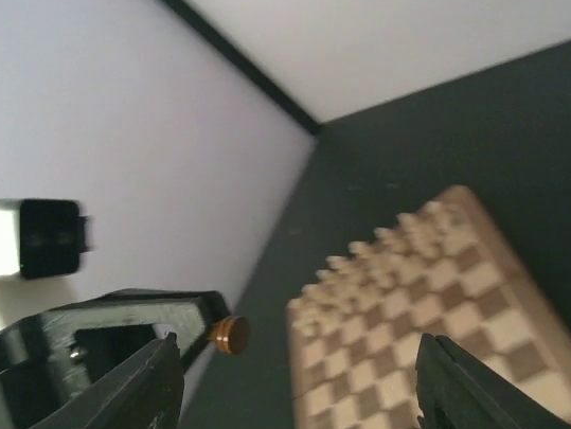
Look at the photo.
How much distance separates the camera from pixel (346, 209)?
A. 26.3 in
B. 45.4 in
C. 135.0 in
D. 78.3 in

A. 26.3 in

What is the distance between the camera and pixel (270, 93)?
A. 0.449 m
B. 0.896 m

B. 0.896 m

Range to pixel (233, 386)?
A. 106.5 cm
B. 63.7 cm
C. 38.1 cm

B. 63.7 cm

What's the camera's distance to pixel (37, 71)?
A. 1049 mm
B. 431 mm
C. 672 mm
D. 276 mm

C. 672 mm

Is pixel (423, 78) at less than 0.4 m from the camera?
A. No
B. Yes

A. No

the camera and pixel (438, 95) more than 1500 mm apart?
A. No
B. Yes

A. No

